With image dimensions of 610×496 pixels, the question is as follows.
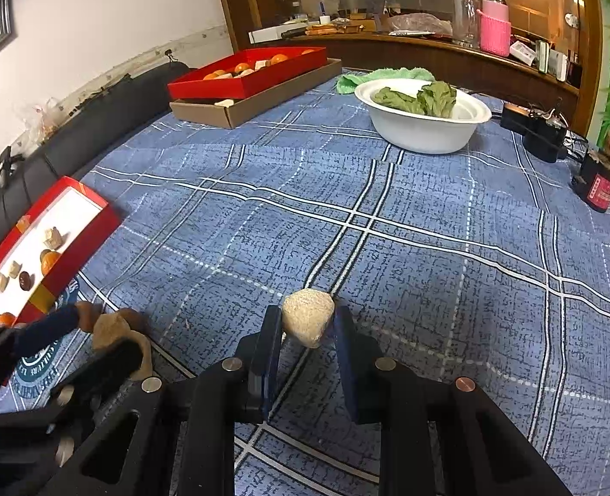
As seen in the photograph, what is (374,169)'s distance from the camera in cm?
22.5

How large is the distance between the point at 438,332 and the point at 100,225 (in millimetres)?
309

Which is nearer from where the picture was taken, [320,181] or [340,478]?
[340,478]

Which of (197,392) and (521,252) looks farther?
(521,252)

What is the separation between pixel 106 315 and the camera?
4.64 inches

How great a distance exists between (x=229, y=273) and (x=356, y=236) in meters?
0.090

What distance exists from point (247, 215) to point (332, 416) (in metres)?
0.158

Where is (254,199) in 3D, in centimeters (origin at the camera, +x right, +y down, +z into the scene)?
(-4.3, -4.1, 22.1)

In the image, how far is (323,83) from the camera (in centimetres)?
43.7

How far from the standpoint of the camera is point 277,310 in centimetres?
11.6

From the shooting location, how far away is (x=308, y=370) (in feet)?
0.406

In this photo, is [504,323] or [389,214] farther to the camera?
[389,214]

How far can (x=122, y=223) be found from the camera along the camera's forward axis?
9.41 inches

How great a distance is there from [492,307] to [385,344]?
7.1 centimetres

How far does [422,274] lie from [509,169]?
7.24 inches

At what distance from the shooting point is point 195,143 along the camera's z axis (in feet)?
1.082

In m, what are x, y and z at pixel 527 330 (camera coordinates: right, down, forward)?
(0.132, 0.048, 0.110)

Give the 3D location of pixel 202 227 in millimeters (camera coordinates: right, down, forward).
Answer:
(-85, -18, 210)

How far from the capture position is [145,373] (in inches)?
4.73

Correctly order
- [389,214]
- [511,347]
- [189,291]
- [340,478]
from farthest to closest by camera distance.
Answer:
[389,214] > [189,291] > [511,347] > [340,478]

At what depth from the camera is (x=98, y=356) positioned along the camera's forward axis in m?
0.089

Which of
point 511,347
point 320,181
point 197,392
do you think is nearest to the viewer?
point 197,392
